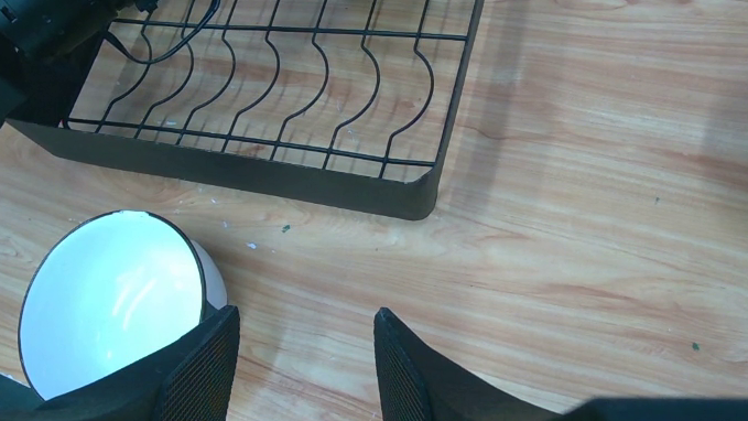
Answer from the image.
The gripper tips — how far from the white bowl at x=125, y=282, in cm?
19.1 cm
